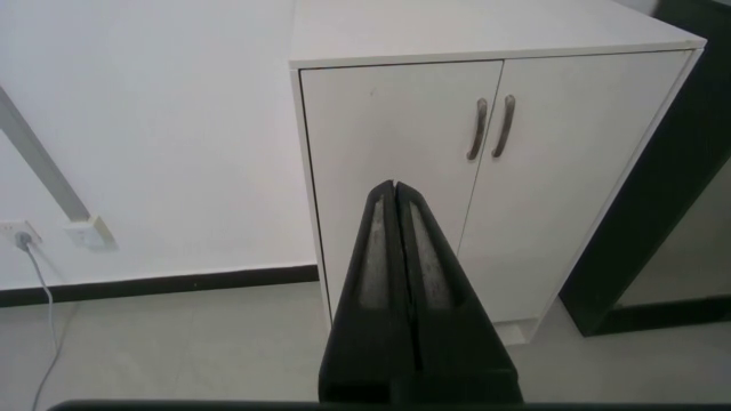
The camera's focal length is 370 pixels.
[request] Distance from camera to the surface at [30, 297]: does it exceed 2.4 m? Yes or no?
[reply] no
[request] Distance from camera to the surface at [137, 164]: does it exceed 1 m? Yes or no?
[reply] no
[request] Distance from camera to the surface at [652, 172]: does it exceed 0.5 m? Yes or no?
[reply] yes
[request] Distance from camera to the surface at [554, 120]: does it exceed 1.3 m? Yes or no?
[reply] no
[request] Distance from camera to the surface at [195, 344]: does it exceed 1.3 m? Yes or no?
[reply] no
